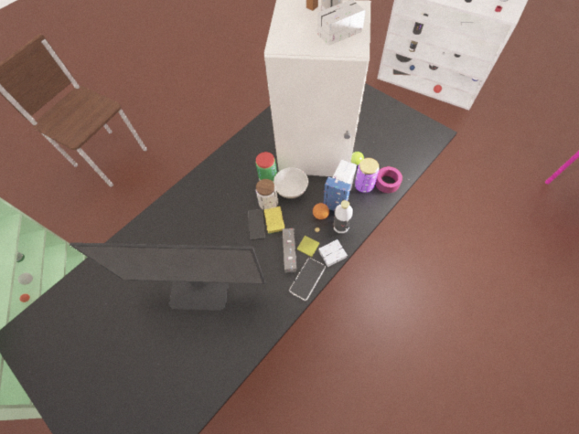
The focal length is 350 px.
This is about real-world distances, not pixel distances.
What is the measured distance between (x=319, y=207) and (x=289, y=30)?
65.7 cm

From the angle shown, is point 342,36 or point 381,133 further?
point 381,133

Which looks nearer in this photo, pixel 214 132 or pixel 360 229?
pixel 360 229

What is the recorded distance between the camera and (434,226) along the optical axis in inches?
91.15

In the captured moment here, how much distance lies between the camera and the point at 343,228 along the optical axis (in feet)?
4.614

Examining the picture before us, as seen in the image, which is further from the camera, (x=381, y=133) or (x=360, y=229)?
(x=381, y=133)

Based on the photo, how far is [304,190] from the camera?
1.477 meters

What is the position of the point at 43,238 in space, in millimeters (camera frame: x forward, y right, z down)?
(1788, -1268, 113)

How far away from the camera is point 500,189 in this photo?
2.422 m

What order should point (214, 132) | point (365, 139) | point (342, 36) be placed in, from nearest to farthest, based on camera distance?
point (342, 36)
point (365, 139)
point (214, 132)

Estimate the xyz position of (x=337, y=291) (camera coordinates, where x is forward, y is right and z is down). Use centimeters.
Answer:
(213.7, 29.8, 46.1)

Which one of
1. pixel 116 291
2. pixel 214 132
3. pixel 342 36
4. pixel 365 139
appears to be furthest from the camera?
pixel 214 132

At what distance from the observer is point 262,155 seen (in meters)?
1.464

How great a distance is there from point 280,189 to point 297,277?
1.343ft

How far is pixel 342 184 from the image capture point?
1.345 m

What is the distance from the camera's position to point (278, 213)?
4.824 feet

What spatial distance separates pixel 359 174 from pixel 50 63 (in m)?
2.125

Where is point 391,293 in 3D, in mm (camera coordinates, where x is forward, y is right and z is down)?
(2117, 624, 468)

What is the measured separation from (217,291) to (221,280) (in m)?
0.127

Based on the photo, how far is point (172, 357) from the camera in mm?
1244

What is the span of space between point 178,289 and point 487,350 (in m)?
1.716

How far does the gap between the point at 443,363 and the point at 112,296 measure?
5.632 feet

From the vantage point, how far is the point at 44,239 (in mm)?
1790
